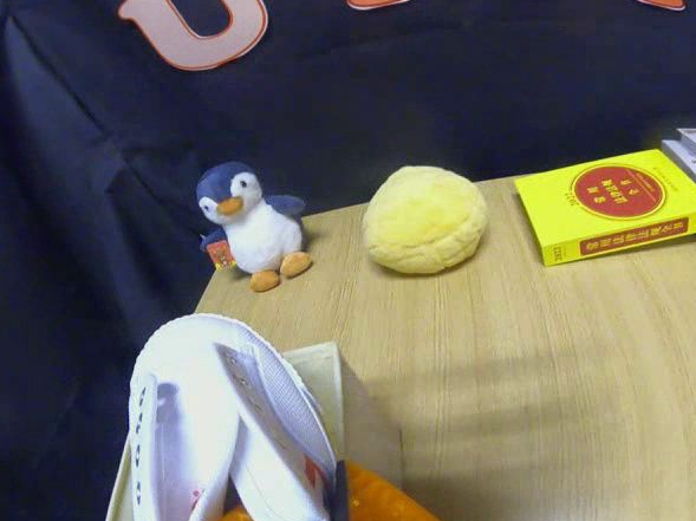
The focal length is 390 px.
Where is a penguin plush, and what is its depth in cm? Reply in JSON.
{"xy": [257, 217], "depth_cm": 56.6}
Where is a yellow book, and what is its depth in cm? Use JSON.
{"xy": [619, 203], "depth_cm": 38.0}
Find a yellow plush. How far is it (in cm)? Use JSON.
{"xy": [424, 215], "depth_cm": 43.9}
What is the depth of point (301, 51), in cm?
53.8
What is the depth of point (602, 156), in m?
0.50
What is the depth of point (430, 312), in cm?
46.3
